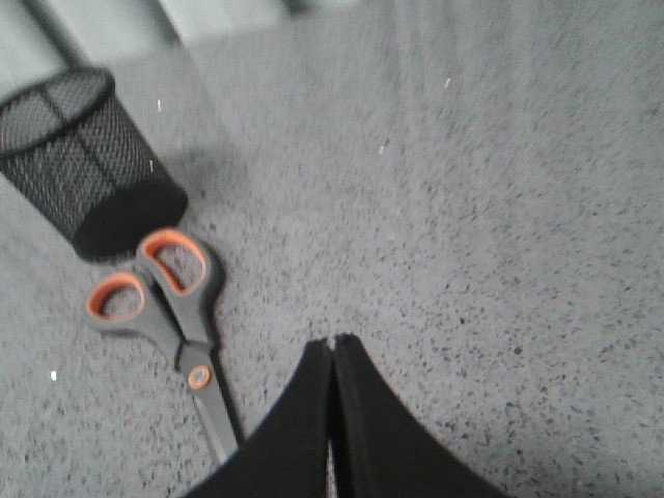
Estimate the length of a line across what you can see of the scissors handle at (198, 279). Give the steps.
Physical size ≈ 3.5 cm
Edges: (166, 299), (220, 266)
Apparent size = √((220 − 166)² + (299 − 266)²) = 63 px
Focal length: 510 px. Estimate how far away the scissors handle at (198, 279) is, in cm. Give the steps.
Depth = focal length × physical size / apparent size = 510 × 3.5 / 63 = 28.3 cm
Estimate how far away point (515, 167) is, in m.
0.294
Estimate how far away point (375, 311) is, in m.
0.252
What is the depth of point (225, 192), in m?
0.357
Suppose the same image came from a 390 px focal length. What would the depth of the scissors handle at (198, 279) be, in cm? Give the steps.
Depth = focal length × physical size / apparent size = 390 × 3.5 / 63 = 21.7 cm
